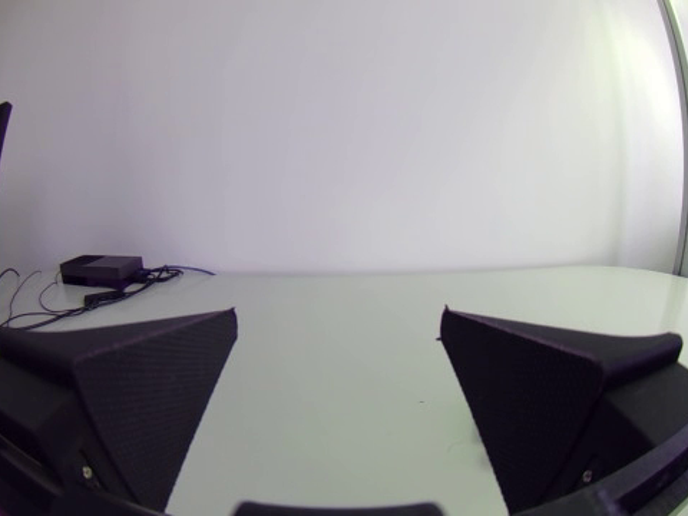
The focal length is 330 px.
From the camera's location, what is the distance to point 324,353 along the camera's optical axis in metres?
0.457

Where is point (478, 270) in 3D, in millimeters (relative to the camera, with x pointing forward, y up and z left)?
(829, -37, -361)

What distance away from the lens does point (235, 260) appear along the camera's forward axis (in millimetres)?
802

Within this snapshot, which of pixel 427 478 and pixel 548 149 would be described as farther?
pixel 548 149

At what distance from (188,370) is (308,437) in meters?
0.265

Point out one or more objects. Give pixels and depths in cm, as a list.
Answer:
- black box (103, 268): 64.1 cm

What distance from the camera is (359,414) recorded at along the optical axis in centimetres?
32.7

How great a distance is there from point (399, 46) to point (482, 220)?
487 mm

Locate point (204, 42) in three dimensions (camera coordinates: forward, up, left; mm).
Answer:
(635, 538, 353)

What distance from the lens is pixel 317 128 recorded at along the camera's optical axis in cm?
71.6

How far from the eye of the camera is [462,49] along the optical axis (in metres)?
0.663

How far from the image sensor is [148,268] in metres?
0.750

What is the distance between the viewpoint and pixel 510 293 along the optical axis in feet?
2.154

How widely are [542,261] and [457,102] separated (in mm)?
513

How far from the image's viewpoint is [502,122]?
2.360 ft

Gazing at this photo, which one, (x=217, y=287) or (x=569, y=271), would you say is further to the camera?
(x=569, y=271)

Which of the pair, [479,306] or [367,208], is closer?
[479,306]

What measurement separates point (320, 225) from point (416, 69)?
1.489 feet
